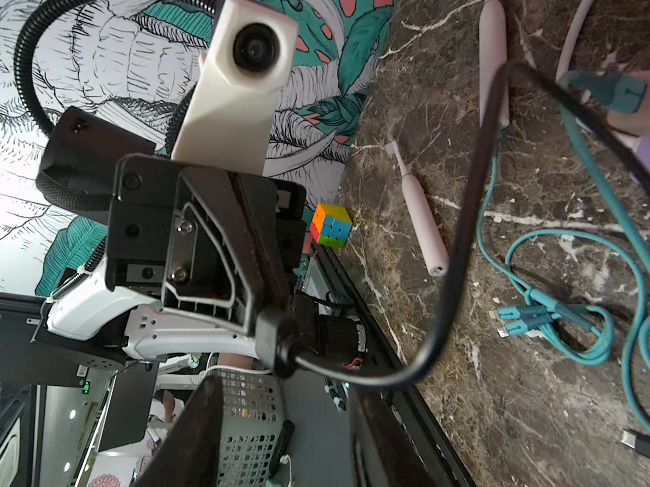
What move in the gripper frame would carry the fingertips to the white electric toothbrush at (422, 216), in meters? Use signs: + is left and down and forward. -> [-0.164, 0.105, 0.282]
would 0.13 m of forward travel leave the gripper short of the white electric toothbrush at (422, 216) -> yes
